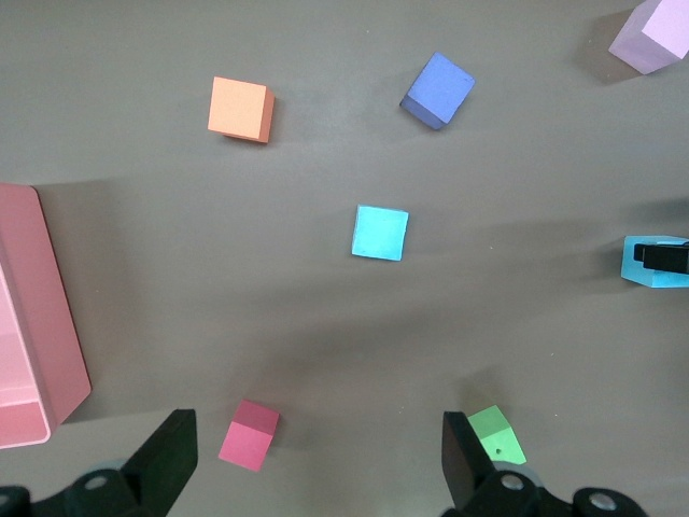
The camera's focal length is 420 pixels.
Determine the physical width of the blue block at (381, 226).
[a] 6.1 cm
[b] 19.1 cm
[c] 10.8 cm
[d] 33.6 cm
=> a
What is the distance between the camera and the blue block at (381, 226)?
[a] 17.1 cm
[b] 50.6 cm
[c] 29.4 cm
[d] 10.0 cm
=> b
